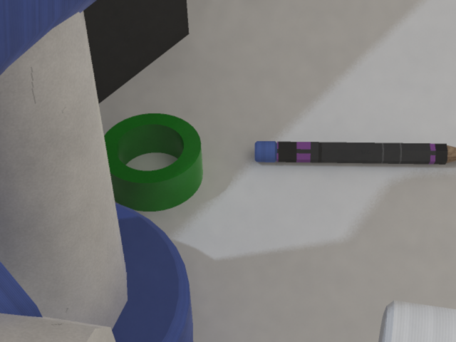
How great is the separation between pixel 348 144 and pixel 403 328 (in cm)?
25.4

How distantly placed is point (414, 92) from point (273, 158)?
0.304 feet

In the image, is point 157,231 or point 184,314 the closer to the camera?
point 184,314

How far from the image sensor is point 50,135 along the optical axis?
27.4 centimetres

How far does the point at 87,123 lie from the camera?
0.289m

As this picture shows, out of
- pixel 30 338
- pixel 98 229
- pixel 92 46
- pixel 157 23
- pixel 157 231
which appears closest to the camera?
pixel 30 338

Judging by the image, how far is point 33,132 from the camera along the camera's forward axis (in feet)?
0.878

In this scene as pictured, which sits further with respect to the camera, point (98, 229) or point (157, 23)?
point (157, 23)

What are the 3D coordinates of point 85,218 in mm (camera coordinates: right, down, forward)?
(-46, 15, 305)

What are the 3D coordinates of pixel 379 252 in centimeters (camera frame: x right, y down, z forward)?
(6.7, 3.6, 41.8)

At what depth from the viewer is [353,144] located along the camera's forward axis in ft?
1.490

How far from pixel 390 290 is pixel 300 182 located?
75mm

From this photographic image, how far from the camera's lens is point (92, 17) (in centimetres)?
46.2

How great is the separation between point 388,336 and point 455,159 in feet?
0.856

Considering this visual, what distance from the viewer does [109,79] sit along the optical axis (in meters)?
0.495

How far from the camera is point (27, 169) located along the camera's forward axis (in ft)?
0.902

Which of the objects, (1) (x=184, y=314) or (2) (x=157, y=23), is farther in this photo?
(2) (x=157, y=23)

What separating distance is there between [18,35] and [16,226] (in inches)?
3.04

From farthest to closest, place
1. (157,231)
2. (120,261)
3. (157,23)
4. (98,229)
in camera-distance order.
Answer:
(157,23), (157,231), (120,261), (98,229)

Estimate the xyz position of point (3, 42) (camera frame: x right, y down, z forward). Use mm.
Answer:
(-54, -31, 227)

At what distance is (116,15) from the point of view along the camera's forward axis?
477mm

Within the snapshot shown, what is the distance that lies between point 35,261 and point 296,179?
18.0cm

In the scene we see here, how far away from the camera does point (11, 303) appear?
0.722 feet
